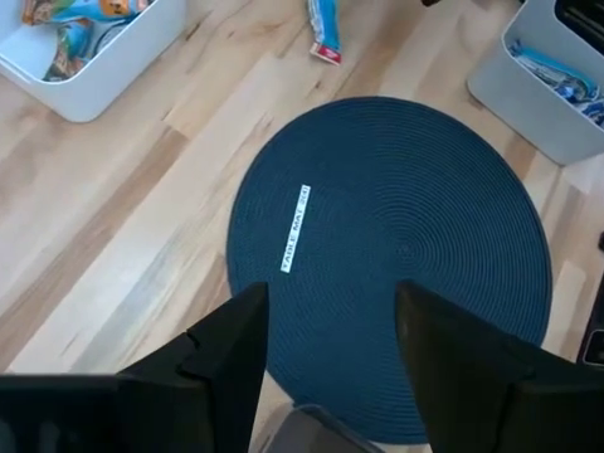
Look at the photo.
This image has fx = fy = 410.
How far is the spot at (95,199) from me, looking through this camera? -> Around 39.6cm
What's the depth of the spot at (89,42) in this frame? -> Around 41.3cm
Report the depth value at the spot at (542,305). -> Around 47.5cm
Q: distance between the spot at (89,42) and the spot at (193,110)? -> Around 12.0cm
The spot at (542,305) to the spot at (95,199), how far? -> Around 50.5cm
Distance between the spot at (415,193) and the spot at (418,208) please -> Around 1.8cm
Guess how far the spot at (415,193) is from the lens. -> Around 47.7cm
Estimate the distance between the camera and the spot at (193,110). -> Around 44.5cm
